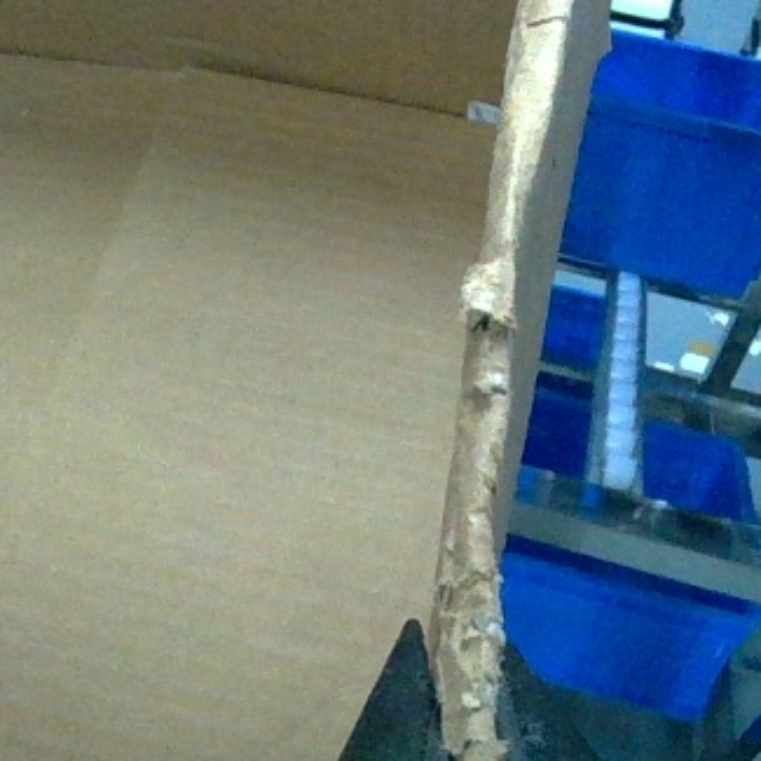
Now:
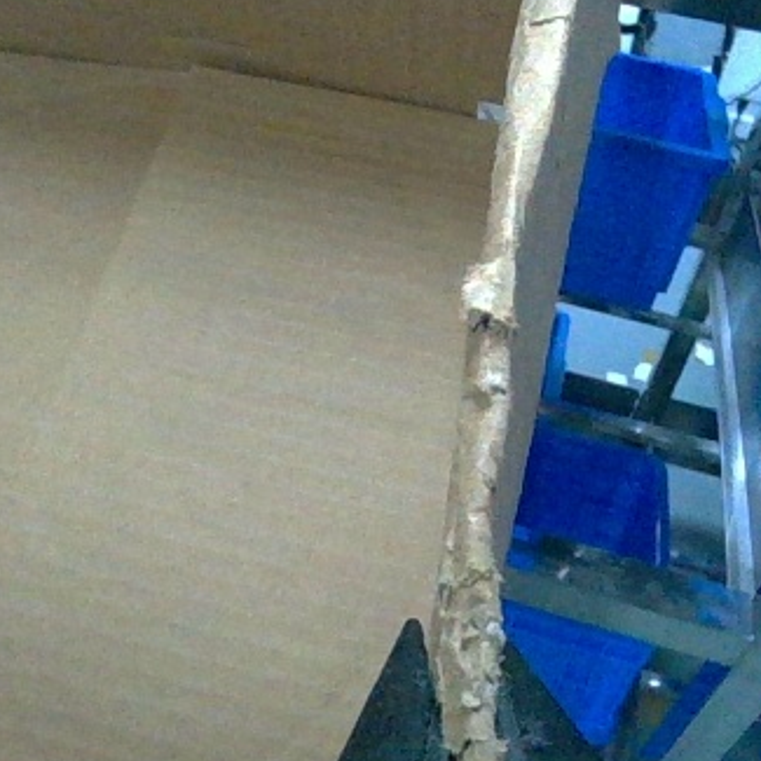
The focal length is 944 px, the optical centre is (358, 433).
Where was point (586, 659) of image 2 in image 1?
[688, 637]
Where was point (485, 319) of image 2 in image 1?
moved
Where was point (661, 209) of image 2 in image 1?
[754, 199]
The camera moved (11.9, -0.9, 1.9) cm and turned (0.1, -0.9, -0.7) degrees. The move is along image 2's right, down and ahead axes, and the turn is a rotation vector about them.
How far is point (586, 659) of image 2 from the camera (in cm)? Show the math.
In image 1: (688, 637)
Lens distortion: small
Without the rotation = (688, 637) rotated by (-0.1, 0.9, 0.7) degrees = (702, 644)
Shift in x = 702 - 586 = 116 px
Pixels from centre = 702 - 358 = 344 px
Depth = (focal length * move right - pixels from centre * move ahead) / shift = (944 * 11.9 - 344 * 1.9) / 116 = (11233.6 - 653.6) / 116 = 10580 / 116 = 91.2 cm
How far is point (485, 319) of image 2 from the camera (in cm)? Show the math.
In image 1: it moved, so can't triangulate
Estimated depth: about 8.3 cm
